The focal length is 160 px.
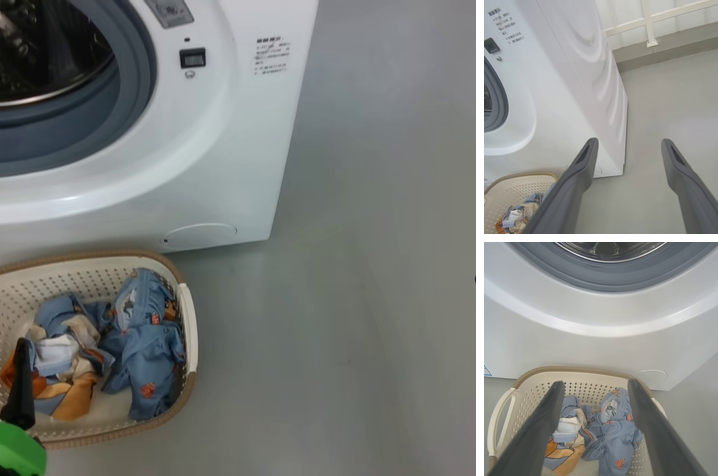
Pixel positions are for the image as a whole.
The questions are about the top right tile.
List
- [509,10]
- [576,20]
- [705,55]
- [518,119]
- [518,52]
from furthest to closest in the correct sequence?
[705,55] → [518,119] → [576,20] → [518,52] → [509,10]

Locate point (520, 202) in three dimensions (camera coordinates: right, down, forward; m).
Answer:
(-0.277, 0.299, 0.588)

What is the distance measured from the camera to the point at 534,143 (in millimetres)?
416

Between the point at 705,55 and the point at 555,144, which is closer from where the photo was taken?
the point at 555,144

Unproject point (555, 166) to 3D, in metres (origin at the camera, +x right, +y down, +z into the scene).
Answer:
(-0.133, 0.147, 0.495)

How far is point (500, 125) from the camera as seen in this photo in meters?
0.419

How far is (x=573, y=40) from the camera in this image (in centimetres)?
31.8

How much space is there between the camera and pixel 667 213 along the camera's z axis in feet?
1.248

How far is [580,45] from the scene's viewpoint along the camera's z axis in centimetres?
34.4

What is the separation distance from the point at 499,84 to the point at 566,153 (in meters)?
0.218

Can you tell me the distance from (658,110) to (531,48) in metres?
0.518

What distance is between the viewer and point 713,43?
2.400ft

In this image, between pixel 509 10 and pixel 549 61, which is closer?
pixel 509 10

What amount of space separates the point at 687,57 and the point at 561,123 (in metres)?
0.783

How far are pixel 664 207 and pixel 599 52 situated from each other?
0.452 metres

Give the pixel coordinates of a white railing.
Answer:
[649, 32]

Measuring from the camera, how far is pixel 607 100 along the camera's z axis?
46.0 cm

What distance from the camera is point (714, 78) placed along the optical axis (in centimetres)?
62.2
